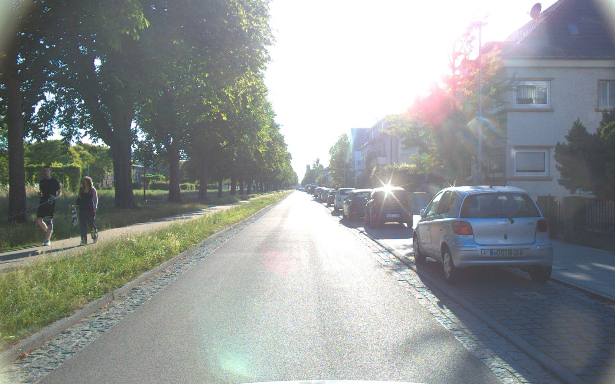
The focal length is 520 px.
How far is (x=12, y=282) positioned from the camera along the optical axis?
6722mm

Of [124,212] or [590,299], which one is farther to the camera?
[124,212]

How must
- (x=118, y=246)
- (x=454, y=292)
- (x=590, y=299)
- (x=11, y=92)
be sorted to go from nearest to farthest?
(x=590, y=299)
(x=454, y=292)
(x=118, y=246)
(x=11, y=92)

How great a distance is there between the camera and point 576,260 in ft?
32.4

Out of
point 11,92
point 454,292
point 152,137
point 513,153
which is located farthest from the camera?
point 152,137

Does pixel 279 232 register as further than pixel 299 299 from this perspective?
Yes

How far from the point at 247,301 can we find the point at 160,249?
16.1 ft

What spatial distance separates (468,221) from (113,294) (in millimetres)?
5425

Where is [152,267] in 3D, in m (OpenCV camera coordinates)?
(-2.88, 1.34, 9.30)

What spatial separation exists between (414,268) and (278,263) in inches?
105

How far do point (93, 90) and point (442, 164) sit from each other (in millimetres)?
16125

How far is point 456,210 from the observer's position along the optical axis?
834 centimetres

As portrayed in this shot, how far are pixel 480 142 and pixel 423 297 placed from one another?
1733 centimetres

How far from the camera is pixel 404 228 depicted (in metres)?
18.7

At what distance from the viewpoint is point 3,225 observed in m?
14.4

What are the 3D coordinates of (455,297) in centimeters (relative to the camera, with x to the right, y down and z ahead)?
(206, 149, 745)

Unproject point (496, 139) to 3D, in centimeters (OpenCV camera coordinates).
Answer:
(911, -235, 2567)

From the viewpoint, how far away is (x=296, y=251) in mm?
11858

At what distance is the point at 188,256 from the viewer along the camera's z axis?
37.7ft

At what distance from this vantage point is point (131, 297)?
732cm

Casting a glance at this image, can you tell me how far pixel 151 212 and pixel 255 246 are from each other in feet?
39.6

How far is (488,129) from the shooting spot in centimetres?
2244
